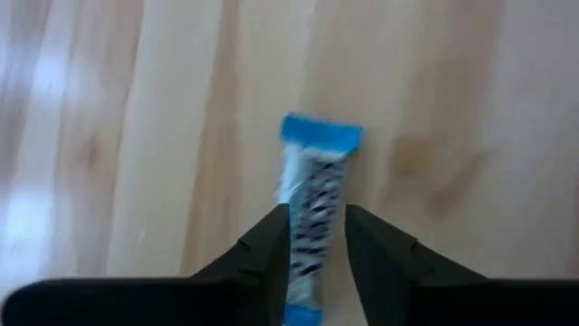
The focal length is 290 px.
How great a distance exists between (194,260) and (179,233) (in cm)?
1.6

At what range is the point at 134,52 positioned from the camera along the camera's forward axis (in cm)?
15.2

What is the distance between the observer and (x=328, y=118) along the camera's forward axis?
13.4cm

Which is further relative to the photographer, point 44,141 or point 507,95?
point 44,141

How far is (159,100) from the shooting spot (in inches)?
5.89

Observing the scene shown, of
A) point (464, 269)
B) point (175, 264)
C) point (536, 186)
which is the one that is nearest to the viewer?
point (464, 269)

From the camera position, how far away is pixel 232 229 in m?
0.14

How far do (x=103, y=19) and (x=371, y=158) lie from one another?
0.517ft

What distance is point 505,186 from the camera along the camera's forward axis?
121mm

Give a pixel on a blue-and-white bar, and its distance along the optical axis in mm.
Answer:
(312, 194), 117 mm

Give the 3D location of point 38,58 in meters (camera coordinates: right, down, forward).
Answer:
(-0.143, -0.060, 0.163)

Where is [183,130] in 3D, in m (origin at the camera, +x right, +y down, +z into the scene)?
(-0.055, -0.017, 0.147)

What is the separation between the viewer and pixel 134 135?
0.15 metres

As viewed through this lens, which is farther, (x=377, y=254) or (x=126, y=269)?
(x=126, y=269)

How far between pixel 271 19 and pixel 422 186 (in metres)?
0.10

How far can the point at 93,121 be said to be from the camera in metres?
0.16

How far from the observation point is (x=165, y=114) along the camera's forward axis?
5.87 inches

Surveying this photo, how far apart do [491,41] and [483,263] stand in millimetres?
93
